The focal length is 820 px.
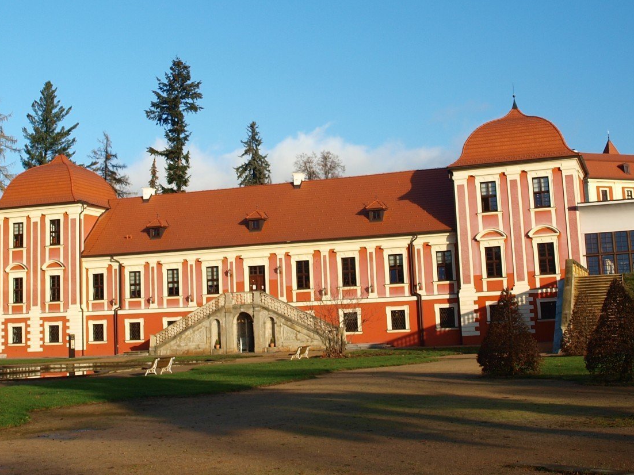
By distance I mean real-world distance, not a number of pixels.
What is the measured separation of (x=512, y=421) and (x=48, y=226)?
1795 inches

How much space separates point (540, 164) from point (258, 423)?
3322cm

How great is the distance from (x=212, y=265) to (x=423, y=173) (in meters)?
14.7

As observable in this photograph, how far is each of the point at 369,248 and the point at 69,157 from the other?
35.2 meters

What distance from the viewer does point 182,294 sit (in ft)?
171

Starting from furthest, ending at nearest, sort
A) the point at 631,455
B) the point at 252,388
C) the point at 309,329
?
the point at 309,329 > the point at 252,388 > the point at 631,455

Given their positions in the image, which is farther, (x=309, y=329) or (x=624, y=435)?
(x=309, y=329)

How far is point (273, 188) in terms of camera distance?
55.7 meters

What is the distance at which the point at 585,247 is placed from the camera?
150 feet

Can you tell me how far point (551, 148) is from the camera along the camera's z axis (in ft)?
150

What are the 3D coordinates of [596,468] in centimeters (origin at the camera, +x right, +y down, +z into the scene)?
(325, 268, 988)

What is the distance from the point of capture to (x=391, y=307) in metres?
47.9

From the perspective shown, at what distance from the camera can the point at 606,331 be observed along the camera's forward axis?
20.2m

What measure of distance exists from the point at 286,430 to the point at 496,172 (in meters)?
33.7

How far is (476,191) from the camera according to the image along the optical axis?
4649 centimetres

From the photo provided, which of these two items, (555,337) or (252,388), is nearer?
(252,388)

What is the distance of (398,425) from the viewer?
1493 cm

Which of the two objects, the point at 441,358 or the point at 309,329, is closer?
the point at 441,358

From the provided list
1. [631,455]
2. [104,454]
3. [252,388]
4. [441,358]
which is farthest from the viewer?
[441,358]

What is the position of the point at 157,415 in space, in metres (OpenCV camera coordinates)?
(-3.51, 3.90, 18.40)

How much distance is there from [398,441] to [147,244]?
42.1m

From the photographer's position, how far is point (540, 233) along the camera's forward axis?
1786 inches

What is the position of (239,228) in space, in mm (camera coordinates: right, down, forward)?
(-4999, -638, 52573)
